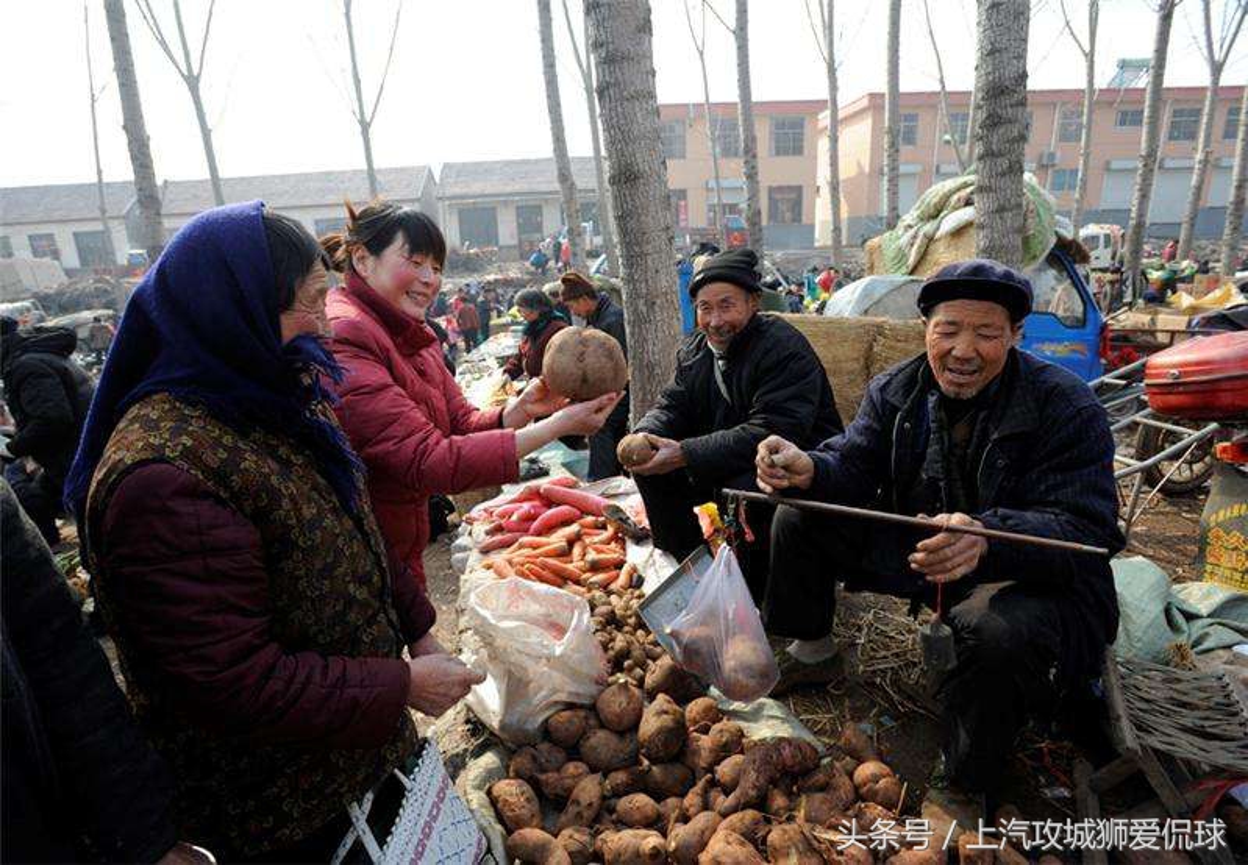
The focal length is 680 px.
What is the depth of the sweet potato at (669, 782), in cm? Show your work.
Opposite edges: (644, 780), (693, 780)
True size ≈ 16.3 cm
Apparent size = 693 - 644 = 49 px
Distance from the camera = focal length * true size / apparent size = 680 * 16.3 / 49 = 226.2 cm
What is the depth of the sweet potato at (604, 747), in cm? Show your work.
Opposite edges: (577, 748), (636, 747)
True size ≈ 20.2 cm
Apparent size = sqrt((636 - 577)^2 + (748 - 747)^2) = 59 px
Distance from the camera = focal length * true size / apparent size = 680 * 20.2 / 59 = 232.8 cm
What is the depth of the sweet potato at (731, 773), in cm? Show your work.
Opposite edges: (738, 753), (725, 791)
True size ≈ 12.6 cm
Apparent size = sqrt((738 - 725)^2 + (791 - 753)^2) = 40 px
Distance from the camera = focal length * true size / apparent size = 680 * 12.6 / 40 = 214.2 cm
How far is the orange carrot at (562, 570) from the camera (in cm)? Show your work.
Opposite edges: (538, 557), (580, 580)
True size ≈ 24.8 cm
Apparent size = sqrt((580 - 538)^2 + (580 - 557)^2) = 48 px
Distance from the camera = focal length * true size / apparent size = 680 * 24.8 / 48 = 351.3 cm
